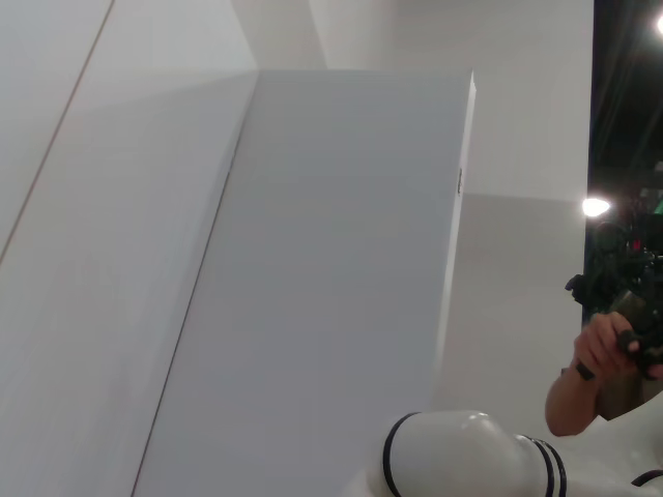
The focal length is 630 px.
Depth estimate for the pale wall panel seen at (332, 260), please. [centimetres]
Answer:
96.1 cm
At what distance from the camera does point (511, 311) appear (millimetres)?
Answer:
1976 mm
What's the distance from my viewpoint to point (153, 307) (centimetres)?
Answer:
87.8 cm
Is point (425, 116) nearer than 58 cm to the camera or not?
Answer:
Nope
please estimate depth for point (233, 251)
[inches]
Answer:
39.6 in
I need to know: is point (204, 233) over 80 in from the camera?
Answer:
Nope
